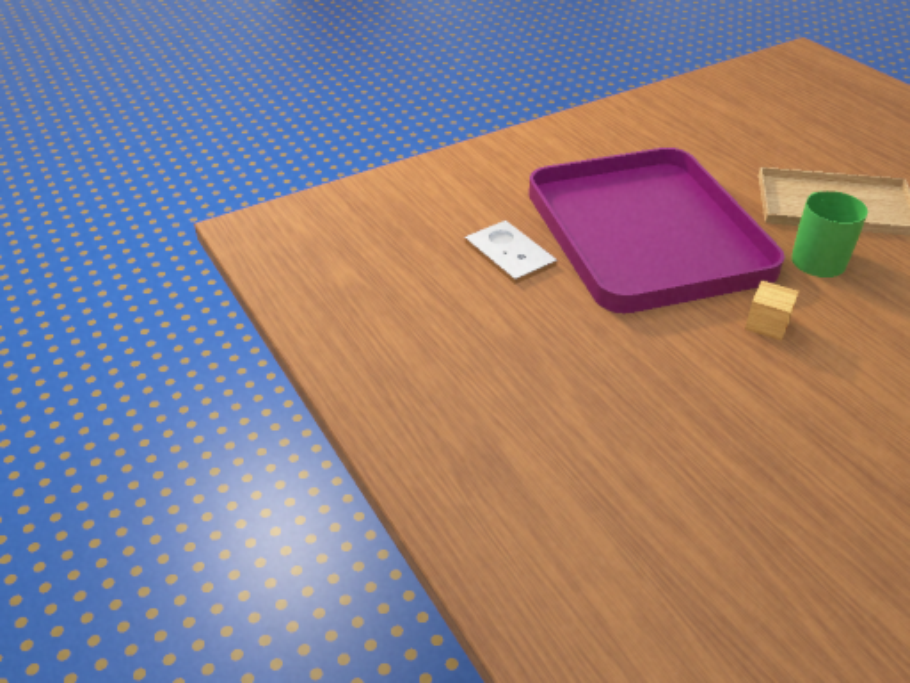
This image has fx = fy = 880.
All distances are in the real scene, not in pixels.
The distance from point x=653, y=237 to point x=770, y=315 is 22.2 cm.
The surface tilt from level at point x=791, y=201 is 0 deg.
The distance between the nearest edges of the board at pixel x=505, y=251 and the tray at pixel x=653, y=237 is 1.9 cm.
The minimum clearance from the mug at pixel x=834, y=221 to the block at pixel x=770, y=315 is 9.8 cm.
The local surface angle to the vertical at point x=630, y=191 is 90 deg.
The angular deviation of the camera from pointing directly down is 48 deg.
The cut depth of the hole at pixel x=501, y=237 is 0.5 cm.
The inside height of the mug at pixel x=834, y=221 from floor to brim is 7.7 cm.
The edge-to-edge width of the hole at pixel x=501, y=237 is 3.4 cm.
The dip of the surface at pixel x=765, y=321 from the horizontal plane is 90 deg.
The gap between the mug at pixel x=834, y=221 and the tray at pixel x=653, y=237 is 2.3 cm.
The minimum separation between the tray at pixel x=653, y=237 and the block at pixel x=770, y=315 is 3.5 cm.
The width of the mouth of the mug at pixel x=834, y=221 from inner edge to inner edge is 7.0 cm.
